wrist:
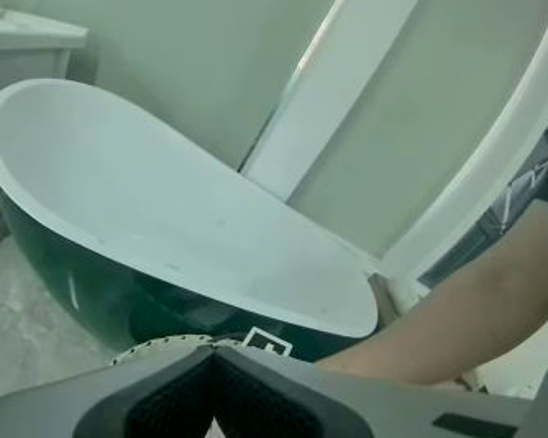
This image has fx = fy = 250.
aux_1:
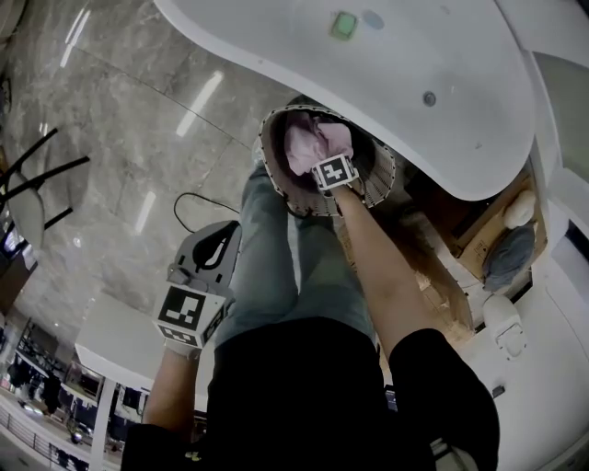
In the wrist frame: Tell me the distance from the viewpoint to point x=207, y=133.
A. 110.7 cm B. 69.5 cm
A.
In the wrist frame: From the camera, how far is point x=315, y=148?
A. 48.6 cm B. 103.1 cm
B.
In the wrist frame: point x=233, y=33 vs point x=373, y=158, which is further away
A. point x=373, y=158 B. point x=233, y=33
A.
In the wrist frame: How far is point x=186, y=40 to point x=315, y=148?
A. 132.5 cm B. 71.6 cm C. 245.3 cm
B.
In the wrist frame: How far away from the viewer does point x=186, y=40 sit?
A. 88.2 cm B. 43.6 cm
A.
